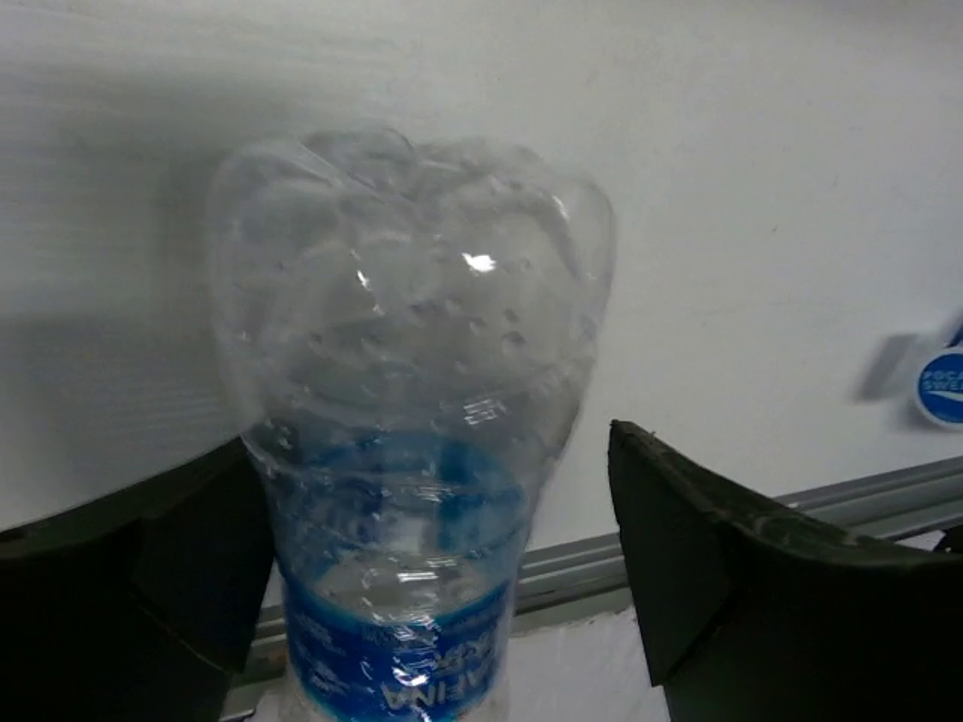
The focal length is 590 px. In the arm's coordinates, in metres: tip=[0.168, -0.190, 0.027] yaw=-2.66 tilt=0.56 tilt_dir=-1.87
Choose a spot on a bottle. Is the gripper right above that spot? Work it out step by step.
Bottle: pixel (413, 292)
Where the gripper would land: (427, 403)
Gap right in the picture ≈ -0.004 m
Gap up in the picture ≈ 0.035 m
Picture right, in the arm's axes = (cos(yaw), sin(yaw)) = (cos(-2.66), sin(-2.66)) = (-0.886, -0.463)
Picture up, in the arm's axes = (-sin(yaw), cos(yaw)) = (0.463, -0.886)
Move = gap right × picture right + gap up × picture up = -0.004 × (-0.886, -0.463) + 0.035 × (0.463, -0.886) = (0.020, -0.029) m
New position = tip + move = (0.168, -0.190) + (0.020, -0.029) = (0.188, -0.219) m
Distance to move = √(0.020² + (-0.029)²) = 0.035 m
Lined up (within 0.02 m)? 0.035 ≥ 0.02, so no
